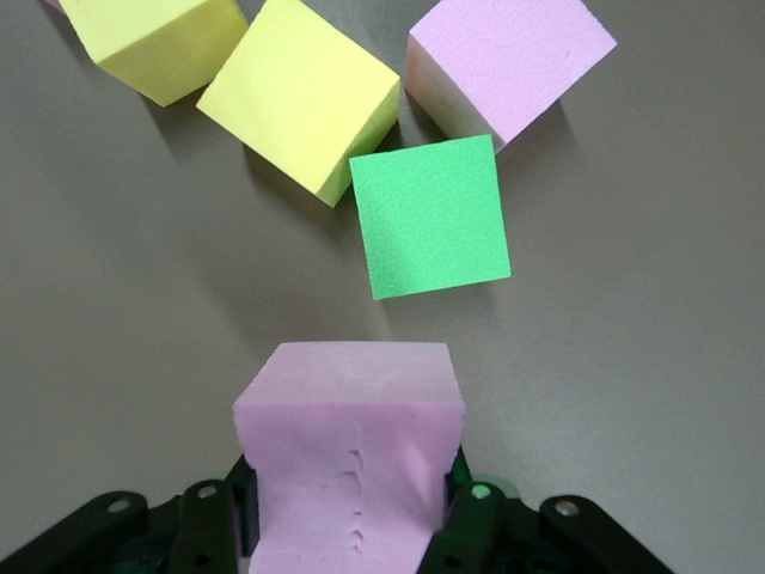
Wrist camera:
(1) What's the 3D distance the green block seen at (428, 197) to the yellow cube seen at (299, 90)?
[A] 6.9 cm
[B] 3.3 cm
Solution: A
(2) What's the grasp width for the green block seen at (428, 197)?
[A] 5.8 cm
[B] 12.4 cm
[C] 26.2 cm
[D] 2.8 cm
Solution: A
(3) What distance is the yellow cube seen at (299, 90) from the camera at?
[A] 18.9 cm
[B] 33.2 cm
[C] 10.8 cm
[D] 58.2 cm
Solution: A
